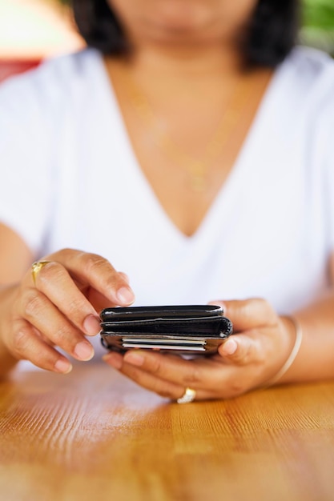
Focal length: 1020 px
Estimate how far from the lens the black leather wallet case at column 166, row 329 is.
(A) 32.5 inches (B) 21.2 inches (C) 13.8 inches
A
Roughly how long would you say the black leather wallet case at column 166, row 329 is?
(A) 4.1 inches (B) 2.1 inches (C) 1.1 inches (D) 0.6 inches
A
